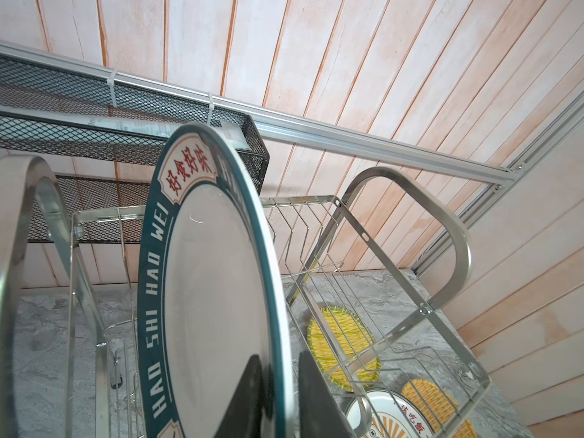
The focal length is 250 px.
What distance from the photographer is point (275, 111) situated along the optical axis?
381 millimetres

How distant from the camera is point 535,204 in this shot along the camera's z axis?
0.65 m

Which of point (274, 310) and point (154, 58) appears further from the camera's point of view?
point (154, 58)

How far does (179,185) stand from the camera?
5.68 inches

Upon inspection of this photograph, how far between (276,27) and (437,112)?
1.182 feet

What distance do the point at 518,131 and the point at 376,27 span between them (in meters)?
0.48

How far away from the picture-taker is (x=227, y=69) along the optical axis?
0.34m

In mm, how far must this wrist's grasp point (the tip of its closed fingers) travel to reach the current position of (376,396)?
532

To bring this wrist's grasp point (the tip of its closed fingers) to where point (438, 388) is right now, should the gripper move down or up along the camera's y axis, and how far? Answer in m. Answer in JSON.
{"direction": "down", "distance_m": 0.272}

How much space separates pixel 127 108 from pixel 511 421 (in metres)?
0.96

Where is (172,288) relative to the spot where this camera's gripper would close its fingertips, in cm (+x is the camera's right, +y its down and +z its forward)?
(-7.7, -0.8, 6.9)

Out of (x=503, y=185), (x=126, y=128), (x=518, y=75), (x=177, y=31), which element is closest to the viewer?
(x=126, y=128)

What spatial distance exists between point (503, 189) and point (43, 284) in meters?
1.09

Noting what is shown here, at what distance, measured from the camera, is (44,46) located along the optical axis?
0.26 m

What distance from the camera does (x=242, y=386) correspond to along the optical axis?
7.4cm

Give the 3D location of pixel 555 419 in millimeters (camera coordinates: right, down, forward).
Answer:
(625, 445, 603)

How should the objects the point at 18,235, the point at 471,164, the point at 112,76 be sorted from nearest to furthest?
the point at 18,235
the point at 112,76
the point at 471,164

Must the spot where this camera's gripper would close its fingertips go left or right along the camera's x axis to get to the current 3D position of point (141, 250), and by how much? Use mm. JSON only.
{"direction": "left", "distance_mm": 108}

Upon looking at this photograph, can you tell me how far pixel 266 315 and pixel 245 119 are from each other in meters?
0.32

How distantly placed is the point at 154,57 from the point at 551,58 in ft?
2.33

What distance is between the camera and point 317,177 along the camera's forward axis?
51.2 centimetres

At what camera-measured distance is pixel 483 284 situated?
0.75 meters

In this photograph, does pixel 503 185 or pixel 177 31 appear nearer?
pixel 177 31

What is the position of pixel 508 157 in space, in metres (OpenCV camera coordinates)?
(0.560, -0.148, 0.665)

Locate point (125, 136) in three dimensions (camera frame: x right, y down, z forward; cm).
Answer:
(-15.2, -7.0, 21.9)

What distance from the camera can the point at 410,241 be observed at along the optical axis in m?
0.80

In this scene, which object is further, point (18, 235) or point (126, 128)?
point (126, 128)
